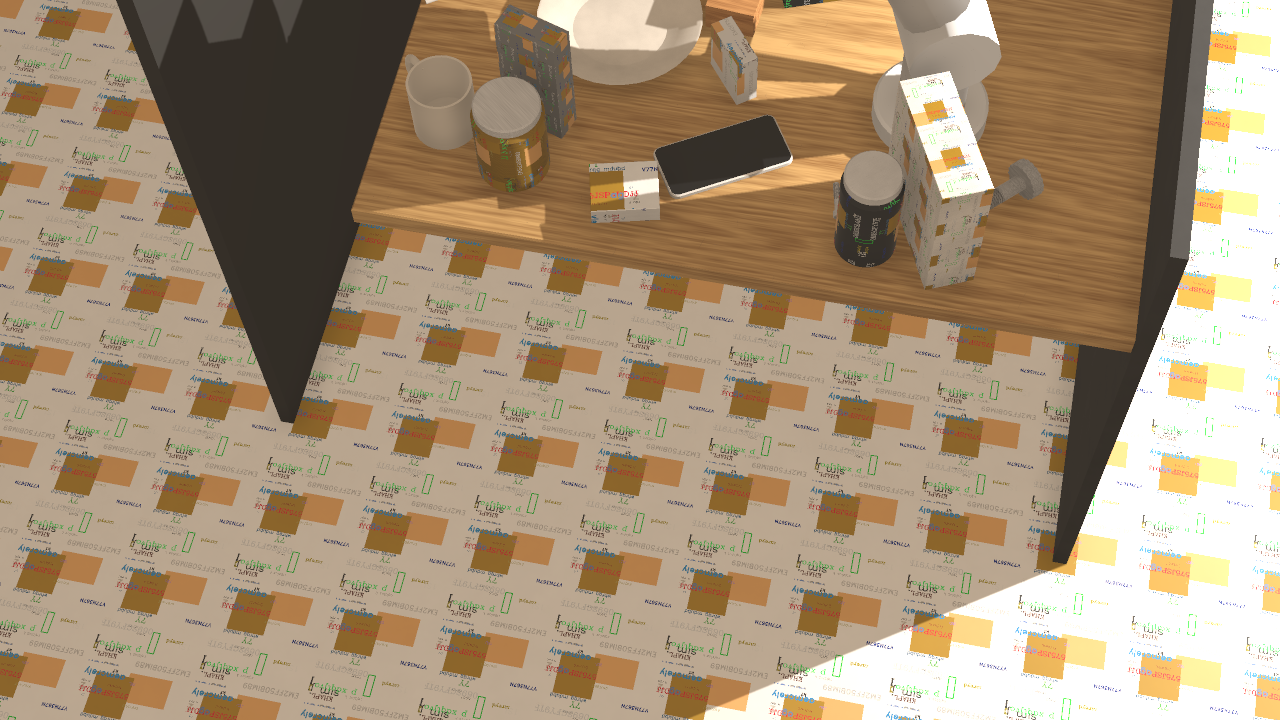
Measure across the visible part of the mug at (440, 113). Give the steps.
Actual span ≈ 11.4 cm
Edge pixels: (438, 55), (442, 149)
Span in pixels = √((442 − 438)² + (149 − 55)²) = 94 px
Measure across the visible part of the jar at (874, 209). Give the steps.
Actual span ≈ 7.0 cm
Edge pixels: (838, 205), (900, 212)
Span in pixels = √((900 − 838)² + (212 − 205)²) = 62 px
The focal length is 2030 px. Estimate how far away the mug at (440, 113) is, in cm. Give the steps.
Distance = focal length × actual span / span in pixels = 2030 × 11.4 / 94 = 246.2 cm
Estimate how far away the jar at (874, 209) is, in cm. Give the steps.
Distance = focal length × actual span / span in pixels = 2030 × 7.0 / 62 = 229.2 cm
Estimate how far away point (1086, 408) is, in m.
2.77
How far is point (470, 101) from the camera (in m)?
2.45
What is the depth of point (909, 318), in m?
3.08
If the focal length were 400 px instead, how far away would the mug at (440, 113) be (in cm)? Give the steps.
Distance = focal length × actual span / span in pixels = 400 × 11.4 / 94 = 48.5 cm
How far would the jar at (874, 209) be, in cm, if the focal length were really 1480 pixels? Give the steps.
Distance = focal length × actual span / span in pixels = 1480 × 7.0 / 62 = 167.1 cm
